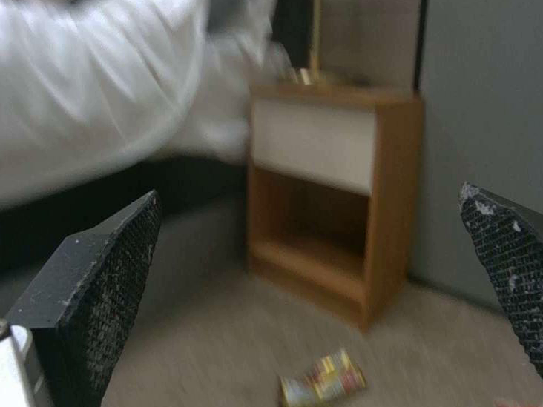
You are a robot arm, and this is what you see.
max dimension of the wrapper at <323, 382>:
16 centimetres
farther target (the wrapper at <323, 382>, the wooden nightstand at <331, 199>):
the wooden nightstand
